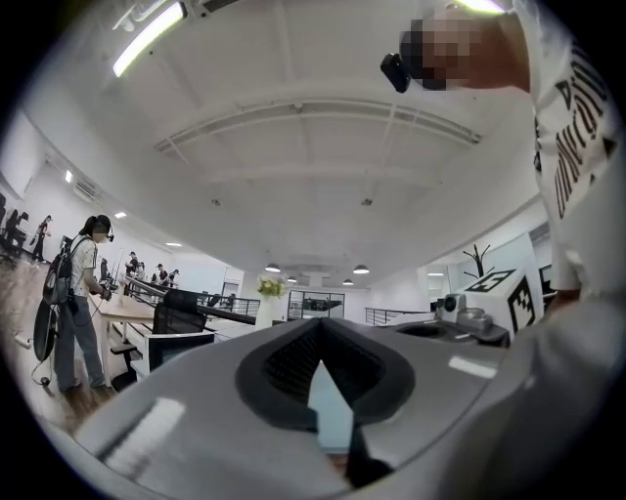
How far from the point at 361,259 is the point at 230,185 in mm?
5019

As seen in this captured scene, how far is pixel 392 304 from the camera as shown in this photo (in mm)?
4707

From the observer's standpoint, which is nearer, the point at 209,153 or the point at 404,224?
the point at 209,153

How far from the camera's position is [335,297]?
7.513 m

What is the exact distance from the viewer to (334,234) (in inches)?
176.96

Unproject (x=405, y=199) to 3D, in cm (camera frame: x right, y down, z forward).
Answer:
(205.7, -110.7, 301.8)

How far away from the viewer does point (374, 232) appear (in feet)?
13.849

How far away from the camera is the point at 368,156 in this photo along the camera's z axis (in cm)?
225.5

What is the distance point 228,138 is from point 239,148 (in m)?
0.274

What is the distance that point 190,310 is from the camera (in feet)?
3.089

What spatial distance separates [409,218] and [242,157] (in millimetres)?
4063

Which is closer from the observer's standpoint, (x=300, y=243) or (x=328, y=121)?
(x=328, y=121)

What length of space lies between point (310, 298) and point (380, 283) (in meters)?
3.638

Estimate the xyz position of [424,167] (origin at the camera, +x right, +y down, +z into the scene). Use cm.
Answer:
(201.3, -150.1, 219.4)

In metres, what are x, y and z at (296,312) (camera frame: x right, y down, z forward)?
(-1.006, 3.425, 7.274)

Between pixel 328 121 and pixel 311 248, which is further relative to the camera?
pixel 311 248

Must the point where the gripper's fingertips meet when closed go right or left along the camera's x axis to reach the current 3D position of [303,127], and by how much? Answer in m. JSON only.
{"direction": "left", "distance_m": 0.198}

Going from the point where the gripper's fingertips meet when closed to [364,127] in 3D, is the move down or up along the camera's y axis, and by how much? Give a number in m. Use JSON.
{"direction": "up", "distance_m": 1.859}

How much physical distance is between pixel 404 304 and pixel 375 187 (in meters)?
3.579

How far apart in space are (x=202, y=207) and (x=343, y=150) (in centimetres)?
336.0

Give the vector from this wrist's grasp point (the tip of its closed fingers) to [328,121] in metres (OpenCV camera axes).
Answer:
(0.167, -1.910, 1.665)

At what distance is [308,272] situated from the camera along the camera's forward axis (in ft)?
22.431

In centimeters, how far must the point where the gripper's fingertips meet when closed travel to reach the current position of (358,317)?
787.2

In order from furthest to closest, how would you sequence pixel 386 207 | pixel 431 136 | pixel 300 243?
1. pixel 300 243
2. pixel 386 207
3. pixel 431 136

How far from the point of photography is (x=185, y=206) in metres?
2.605

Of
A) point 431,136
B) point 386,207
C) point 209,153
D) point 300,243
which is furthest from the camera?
point 300,243

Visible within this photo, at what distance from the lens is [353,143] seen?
206.4 centimetres
